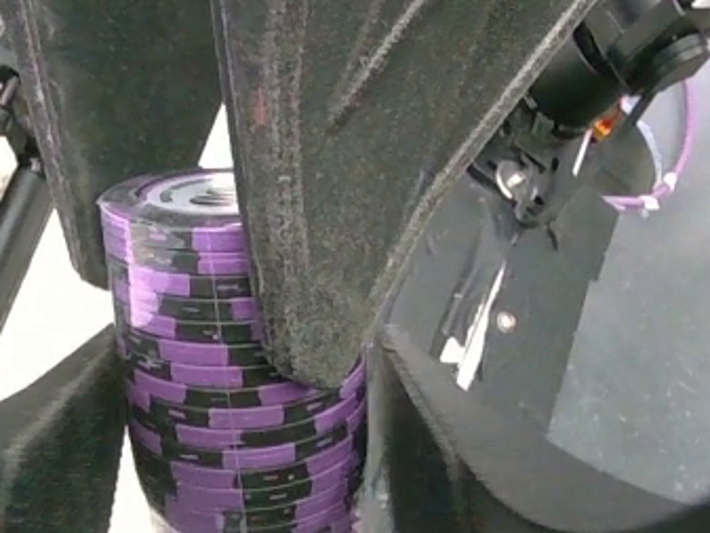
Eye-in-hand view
Q: whats closer to the camera the spot at <76, 494> or the spot at <348, 531>
Tell me briefly.
A: The spot at <76, 494>, I think.
Q: What distance separates the spot at <348, 531> from the spot at <60, 338> in m? Tell me briefly.
A: Best guess: 0.265 m.
Q: Looking at this photo, what's the depth of the spot at <660, 245> in m? Tell me briefly.
A: Around 0.583 m.
Q: Say which is more distant from the camera: the spot at <15, 496> or the spot at <196, 344>. Tell me briefly.
A: The spot at <196, 344> is the more distant one.
Q: Is the gap between the camera and the spot at <60, 338> smaller than 0.26 m? Yes or no?
A: no
Q: distance from camera to the spot at <344, 205> in m? Tell me briefly.
A: It's about 0.103 m away.
Q: what's the real distance the spot at <344, 205> to the spot at <76, 494>
Give it in m. Tell me briefly.
A: It's about 0.052 m.
